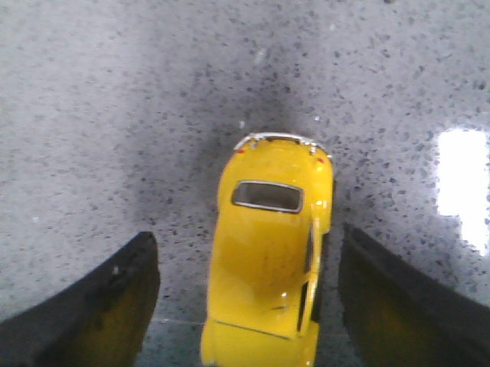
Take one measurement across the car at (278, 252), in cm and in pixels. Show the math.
True span ≈ 3.8 cm
Edge pixels: (213, 246), (320, 257)
Span in pixels = √((320 - 213)² + (257 - 246)²) = 108 px
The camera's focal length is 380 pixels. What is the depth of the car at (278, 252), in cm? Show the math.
Depth = focal length · true span / span in pixels = 380 · 3.8 / 108 = 13.4 cm
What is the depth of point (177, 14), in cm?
17.6
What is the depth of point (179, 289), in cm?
18.4
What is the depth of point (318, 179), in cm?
13.7
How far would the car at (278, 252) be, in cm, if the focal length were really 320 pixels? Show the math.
Depth = focal length · true span / span in pixels = 320 · 3.8 / 108 = 11.3 cm
